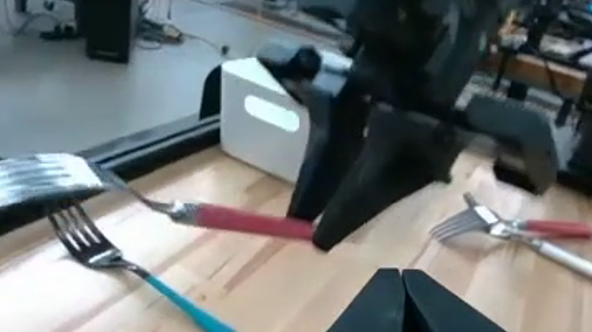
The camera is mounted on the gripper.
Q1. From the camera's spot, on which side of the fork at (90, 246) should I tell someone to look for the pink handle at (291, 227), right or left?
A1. right

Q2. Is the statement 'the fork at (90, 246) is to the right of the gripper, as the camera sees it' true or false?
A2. false

